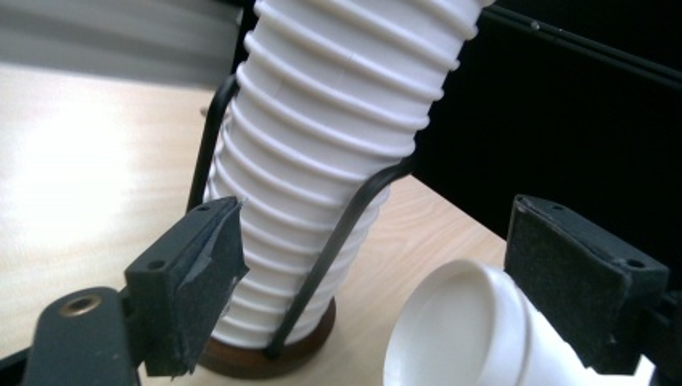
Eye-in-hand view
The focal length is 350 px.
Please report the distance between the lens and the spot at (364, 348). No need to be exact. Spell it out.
Twenty-three centimetres
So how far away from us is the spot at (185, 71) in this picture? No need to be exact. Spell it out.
One hundred sixty-four centimetres
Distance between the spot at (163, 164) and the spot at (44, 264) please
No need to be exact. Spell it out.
Fourteen centimetres
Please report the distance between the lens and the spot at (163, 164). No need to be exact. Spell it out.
Thirty-one centimetres
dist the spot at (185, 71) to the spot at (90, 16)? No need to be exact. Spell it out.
Forty-two centimetres
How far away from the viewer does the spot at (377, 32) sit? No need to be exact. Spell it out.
Twelve centimetres
